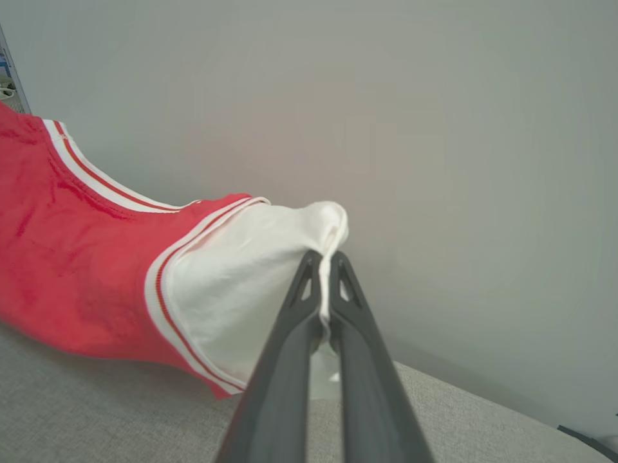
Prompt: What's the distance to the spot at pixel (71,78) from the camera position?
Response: Approx. 475 millimetres

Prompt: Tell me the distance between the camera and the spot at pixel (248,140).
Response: Approx. 402 millimetres

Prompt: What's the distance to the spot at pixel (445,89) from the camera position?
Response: Approx. 282 millimetres

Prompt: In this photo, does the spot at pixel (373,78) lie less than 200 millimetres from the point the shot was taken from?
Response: No

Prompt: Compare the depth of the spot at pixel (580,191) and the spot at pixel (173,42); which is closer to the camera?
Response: The spot at pixel (580,191)

